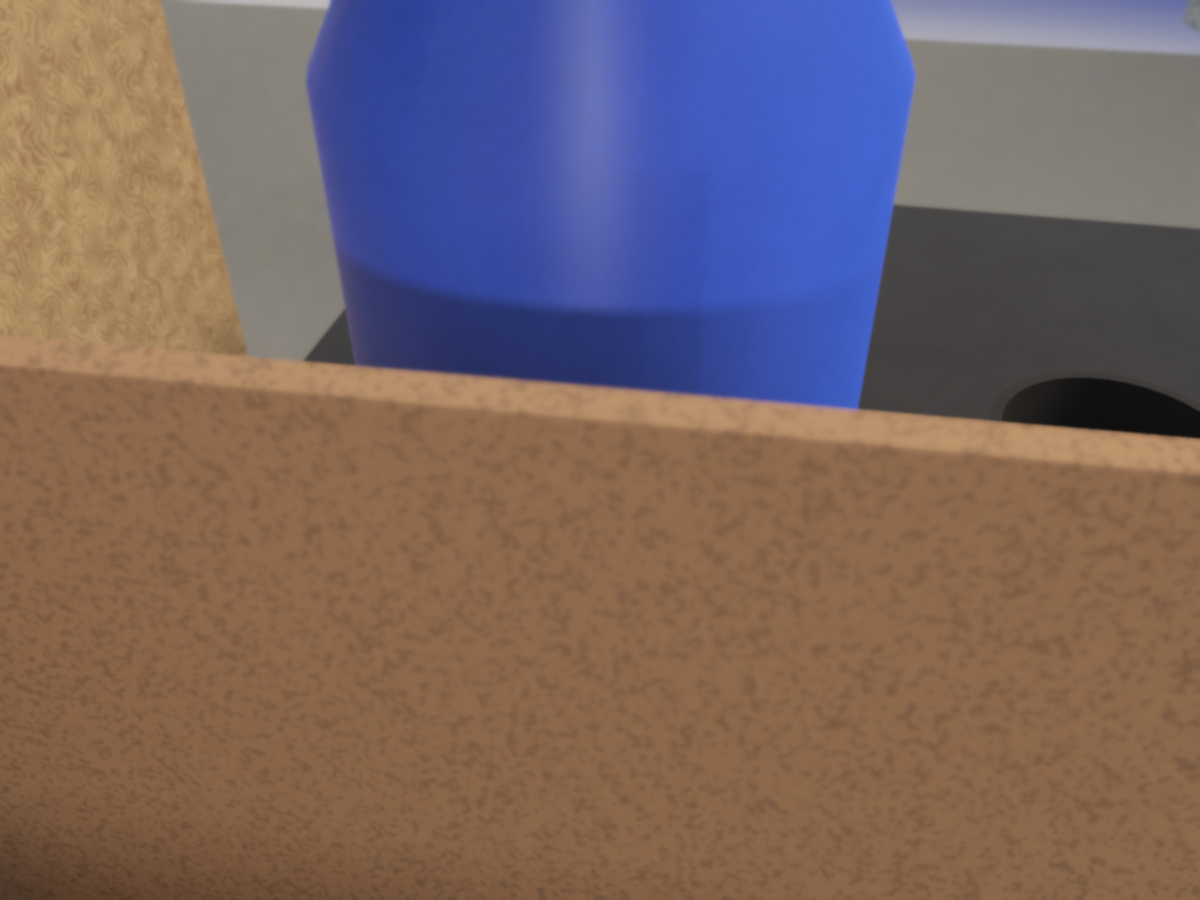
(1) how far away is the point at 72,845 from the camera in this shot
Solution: approximately 175 mm
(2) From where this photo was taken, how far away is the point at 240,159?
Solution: approximately 3171 mm
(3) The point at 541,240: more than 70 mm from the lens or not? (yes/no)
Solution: yes
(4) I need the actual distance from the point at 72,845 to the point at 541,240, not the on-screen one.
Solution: approximately 131 mm
